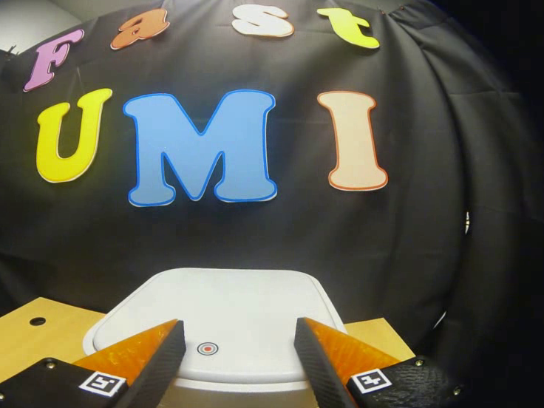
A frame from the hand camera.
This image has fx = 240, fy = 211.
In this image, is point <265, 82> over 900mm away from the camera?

no

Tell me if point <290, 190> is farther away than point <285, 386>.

yes

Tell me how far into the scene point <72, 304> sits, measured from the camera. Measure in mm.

approximately 466mm

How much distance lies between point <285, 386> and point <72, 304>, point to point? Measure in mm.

approximately 754mm

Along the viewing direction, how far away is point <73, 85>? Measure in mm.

approximately 439mm

